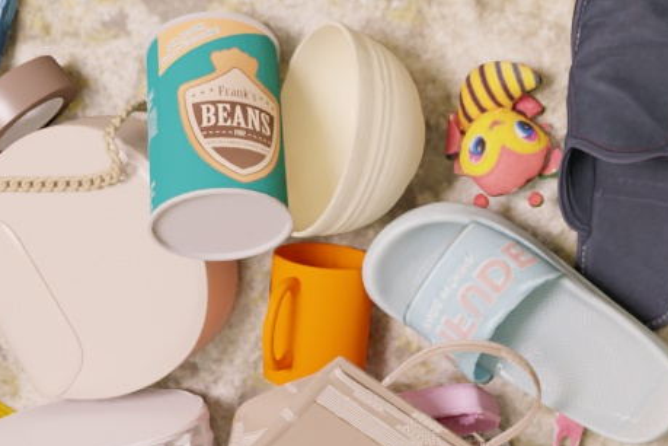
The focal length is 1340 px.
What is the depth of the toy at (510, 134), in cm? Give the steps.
Edges: (477, 66), (515, 192)
Physical size ≈ 9.3 cm
Size in the image = sqrt((515 - 477)^2 + (192 - 66)^2) = 132 px
Depth = focal length * physical size / size in the image = 1340 * 9.3 / 132 = 94.4 cm
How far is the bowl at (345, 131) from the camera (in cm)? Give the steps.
Edges: (340, 24), (340, 234)
Physical size ≈ 14.8 cm
Size in the image = 234 - 24 = 210 px
Depth = focal length * physical size / size in the image = 1340 * 14.8 / 210 = 94.4 cm
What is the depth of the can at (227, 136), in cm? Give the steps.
Edges: (213, 12), (222, 260)
Physical size ≈ 17.5 cm
Size in the image = sqrt((222 - 213)^2 + (260 - 12)^2) = 248 px
Depth = focal length * physical size / size in the image = 1340 * 17.5 / 248 = 94.6 cm
